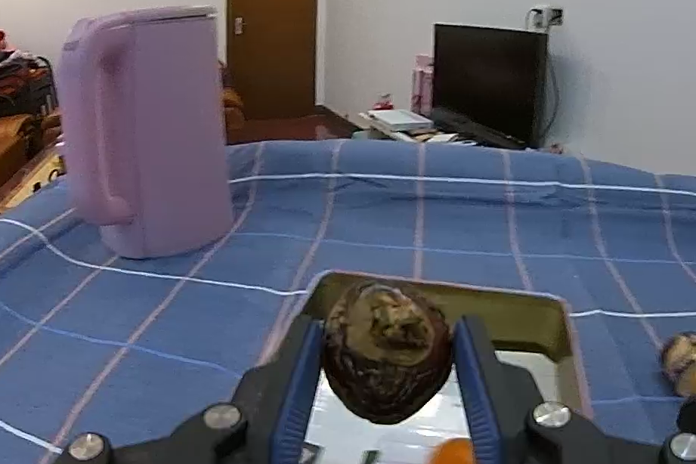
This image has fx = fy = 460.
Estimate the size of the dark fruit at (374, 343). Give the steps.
True size ≈ 3.6 cm
Opposite edges: (331, 310), (436, 392)
Apparent size = √((436 − 331)² + (392 − 310)²) = 133 px
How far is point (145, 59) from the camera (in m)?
0.313
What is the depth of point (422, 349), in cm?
11.4
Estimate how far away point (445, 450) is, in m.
0.176
